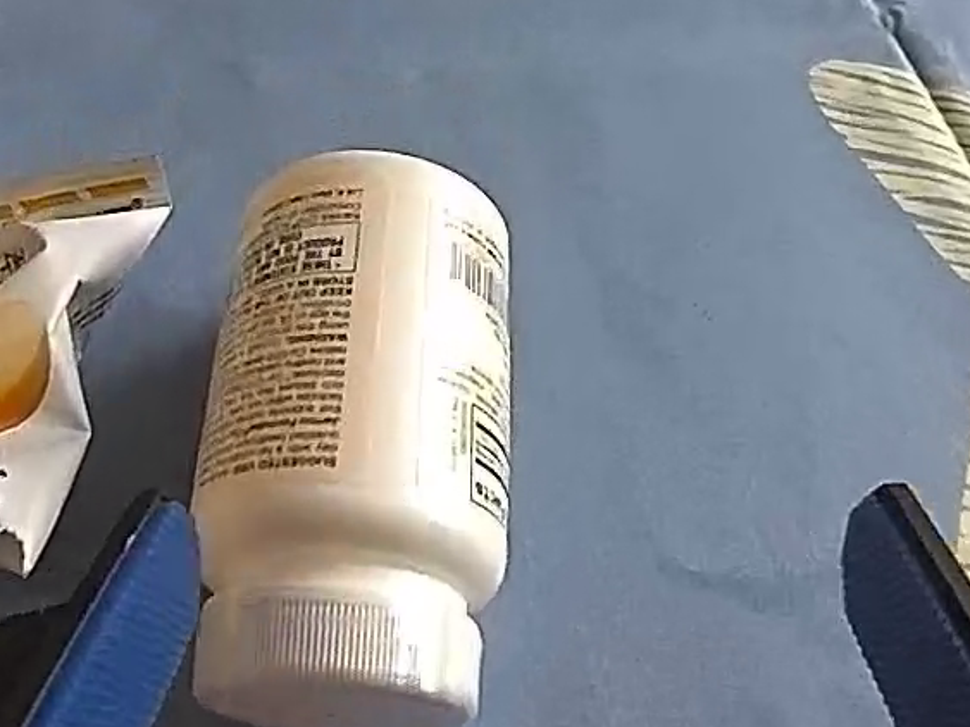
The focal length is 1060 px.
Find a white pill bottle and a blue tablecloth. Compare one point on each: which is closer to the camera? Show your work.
White pill bottle: pixel (357, 431), depth ≈ 13.4 cm
Blue tablecloth: pixel (521, 76), depth ≈ 24.1 cm
Comparison: 13.4 < 24.1
Closer: white pill bottle
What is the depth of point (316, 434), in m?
0.134
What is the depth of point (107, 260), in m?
0.165
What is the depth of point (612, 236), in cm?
22.0
